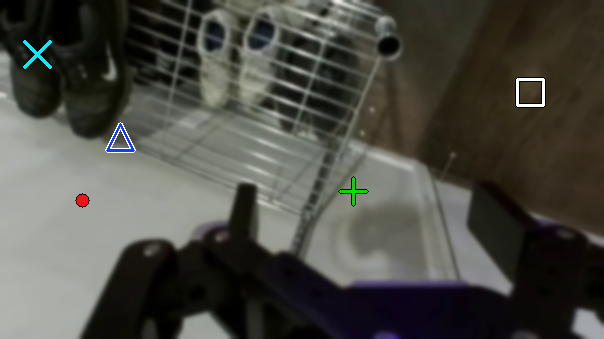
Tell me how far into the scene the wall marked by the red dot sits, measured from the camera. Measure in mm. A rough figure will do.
The range from the camera to the wall marked by the red dot is 624 mm.
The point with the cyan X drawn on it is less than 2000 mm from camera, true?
yes
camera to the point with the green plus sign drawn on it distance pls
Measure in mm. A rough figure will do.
The camera is separated from the point with the green plus sign drawn on it by 924 mm.
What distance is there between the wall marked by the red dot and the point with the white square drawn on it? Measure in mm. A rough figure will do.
From the wall marked by the red dot to the point with the white square drawn on it it is 1066 mm.
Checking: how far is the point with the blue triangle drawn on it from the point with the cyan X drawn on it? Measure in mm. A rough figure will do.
Measured in 3D, the distance from the point with the blue triangle drawn on it to the point with the cyan X drawn on it is 207 mm.
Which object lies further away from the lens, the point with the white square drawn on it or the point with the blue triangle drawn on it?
As for the point with the white square drawn on it and the point with the blue triangle drawn on it, the farther away is the point with the white square drawn on it.
